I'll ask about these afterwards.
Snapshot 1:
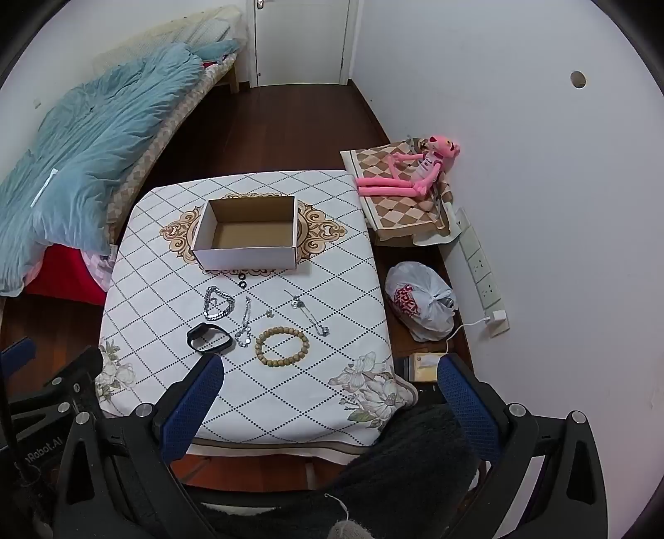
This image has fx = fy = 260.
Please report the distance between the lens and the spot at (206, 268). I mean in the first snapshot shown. 44.3 cm
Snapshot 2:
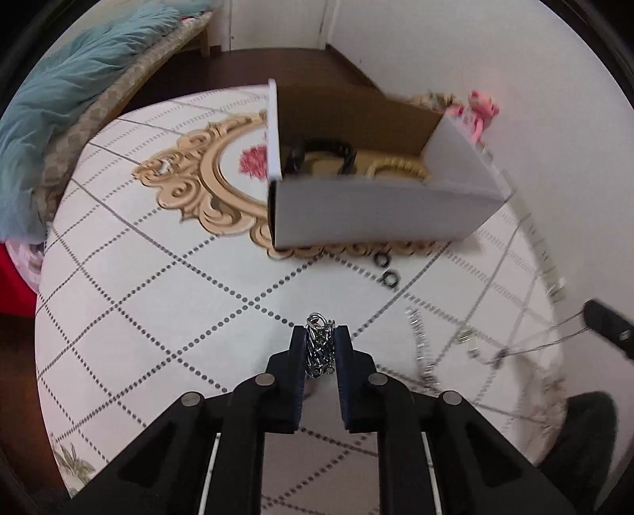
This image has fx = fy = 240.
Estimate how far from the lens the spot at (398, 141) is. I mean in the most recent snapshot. 22.6 cm
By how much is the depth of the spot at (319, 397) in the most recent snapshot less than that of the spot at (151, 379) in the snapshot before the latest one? 20.8 cm
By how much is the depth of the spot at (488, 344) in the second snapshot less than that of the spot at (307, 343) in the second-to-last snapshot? 23.4 cm
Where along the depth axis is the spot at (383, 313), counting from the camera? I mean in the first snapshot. 44.1 cm
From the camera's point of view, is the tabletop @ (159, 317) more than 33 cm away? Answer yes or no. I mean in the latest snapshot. no
